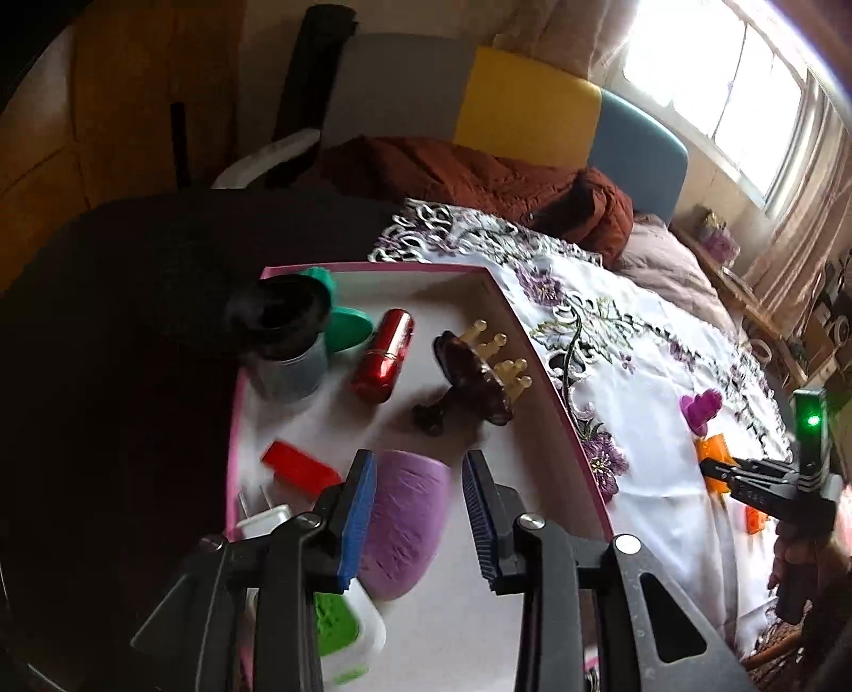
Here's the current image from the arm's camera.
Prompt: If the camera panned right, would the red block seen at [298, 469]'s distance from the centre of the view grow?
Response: Yes

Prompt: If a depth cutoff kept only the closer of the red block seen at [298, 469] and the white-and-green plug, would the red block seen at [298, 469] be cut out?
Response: Yes

